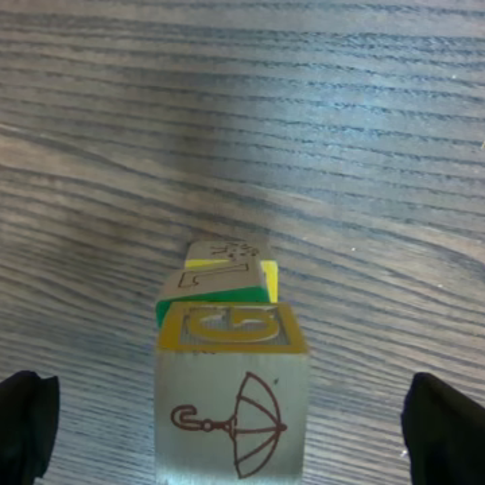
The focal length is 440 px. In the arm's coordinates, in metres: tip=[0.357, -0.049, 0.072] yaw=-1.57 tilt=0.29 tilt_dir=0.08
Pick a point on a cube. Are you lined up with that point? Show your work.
Cube: pixel (232, 349)
Going straight down, the gripper lands at: (210, 398)
Gap right in the image ≈ 0.005 m
Gap up in the image ≈ 0.015 m
Image right, in the arm's axes = (cos(yaw), sin(yaw)) = (cos(-1.57), sin(-1.57)) = (0.001, -1.000)
Image up, in the arm's axes = (-sin(yaw), cos(yaw)) = (1.000, 0.001)
Move = gap right × image right + gap up × image up = 0.005 × (0.001, -1.000) + 0.015 × (1.000, 0.001) = (0.015, -0.005) m
Target = tip + move = (0.357, -0.049) + (0.015, -0.005) = (0.372, -0.054) m
Length of the move = √(0.015² + (-0.005)²) = 0.016 m
Lined up (within 0.02 m)? 0.016 < 0.02, so yes
